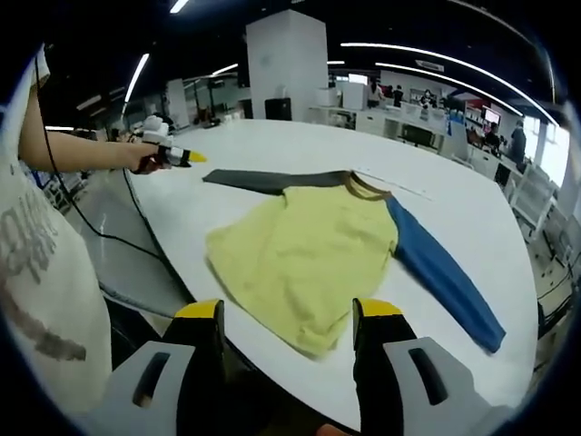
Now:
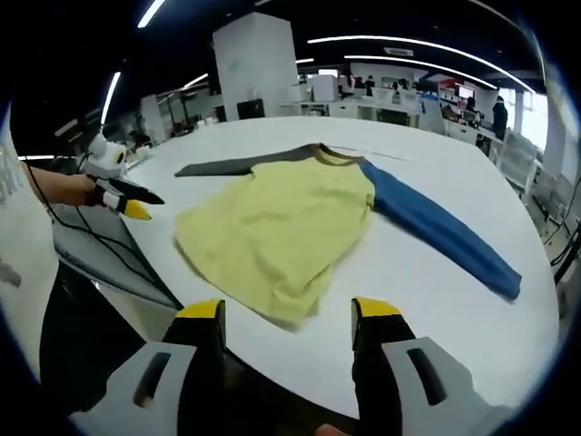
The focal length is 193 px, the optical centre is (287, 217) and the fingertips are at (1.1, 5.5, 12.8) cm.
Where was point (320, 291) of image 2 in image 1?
[341, 331]
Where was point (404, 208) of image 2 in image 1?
[420, 257]
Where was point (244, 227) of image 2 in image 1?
[276, 259]
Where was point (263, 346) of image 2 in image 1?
[290, 369]
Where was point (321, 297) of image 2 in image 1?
[341, 334]
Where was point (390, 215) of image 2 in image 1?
[407, 264]
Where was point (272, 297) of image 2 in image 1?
[301, 332]
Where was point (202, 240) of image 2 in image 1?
[236, 266]
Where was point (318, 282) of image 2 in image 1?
[340, 324]
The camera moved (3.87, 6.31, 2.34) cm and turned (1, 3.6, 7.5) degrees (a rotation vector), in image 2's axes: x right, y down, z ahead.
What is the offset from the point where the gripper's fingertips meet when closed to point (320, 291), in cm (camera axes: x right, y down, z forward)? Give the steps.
In image 1: (341, 331)
Lens distortion: too large to triangulate
Estimated depth ≈ 18.8 cm
Right of the camera ≈ 3.4 cm
Down from the camera ≈ 7.7 cm
Offset = (right, down, depth) - fingertips = (3.4, 7.7, 18.8) - (1.1, 5.5, 12.8) = (2.3, 2.2, 6.0) cm
Between the fingers? no
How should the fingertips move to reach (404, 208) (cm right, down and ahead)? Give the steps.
In image 1: (420, 257)
Lens distortion: too large to triangulate
Estimated depth ≈ 27.2 cm
Right of the camera ≈ 19.0 cm
Down from the camera ≈ -1.5 cm
Offset = (right, down, depth) - fingertips = (19.0, -1.5, 27.2) - (1.1, 5.5, 12.8) = (17.9, -7.0, 14.4) cm
Between the fingers? no
